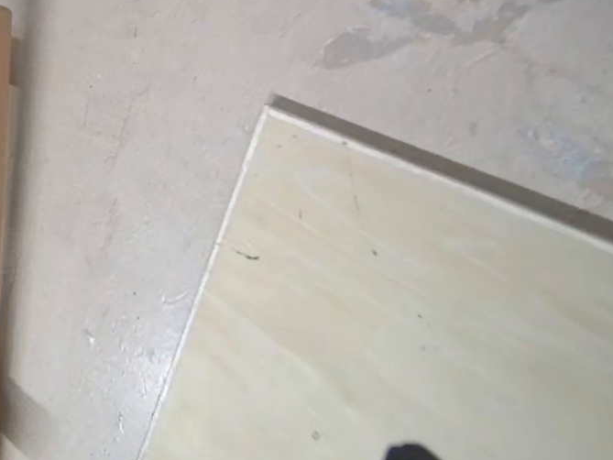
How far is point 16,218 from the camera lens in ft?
1.112

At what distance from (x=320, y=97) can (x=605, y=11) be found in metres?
0.096

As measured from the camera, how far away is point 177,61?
0.975 feet

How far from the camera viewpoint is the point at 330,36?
0.272 metres

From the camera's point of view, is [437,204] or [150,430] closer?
[437,204]

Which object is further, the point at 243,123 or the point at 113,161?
the point at 113,161

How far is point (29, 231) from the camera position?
0.336 m

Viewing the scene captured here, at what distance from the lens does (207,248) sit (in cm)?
29.7

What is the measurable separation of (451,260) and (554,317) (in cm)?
3.3

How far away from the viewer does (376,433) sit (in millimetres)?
270

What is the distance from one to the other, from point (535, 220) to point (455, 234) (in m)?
0.024

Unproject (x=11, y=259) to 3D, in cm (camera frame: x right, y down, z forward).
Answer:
(-17.2, 2.0, 34.2)

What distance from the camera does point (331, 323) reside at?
0.896 ft

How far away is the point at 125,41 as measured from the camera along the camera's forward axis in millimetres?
306

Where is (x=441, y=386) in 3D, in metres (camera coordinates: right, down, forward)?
(0.042, 0.050, 0.261)

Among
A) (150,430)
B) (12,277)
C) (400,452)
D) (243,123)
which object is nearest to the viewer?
(400,452)

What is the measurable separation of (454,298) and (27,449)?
24.2 centimetres

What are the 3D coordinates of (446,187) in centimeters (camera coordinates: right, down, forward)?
(4.6, -1.6, 25.7)

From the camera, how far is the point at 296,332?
0.911ft

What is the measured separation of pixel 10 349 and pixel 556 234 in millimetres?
275

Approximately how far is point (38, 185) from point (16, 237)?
0.114ft

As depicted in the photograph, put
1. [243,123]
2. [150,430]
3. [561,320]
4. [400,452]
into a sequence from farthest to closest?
[150,430]
[243,123]
[561,320]
[400,452]

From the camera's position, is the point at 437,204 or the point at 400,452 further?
the point at 437,204
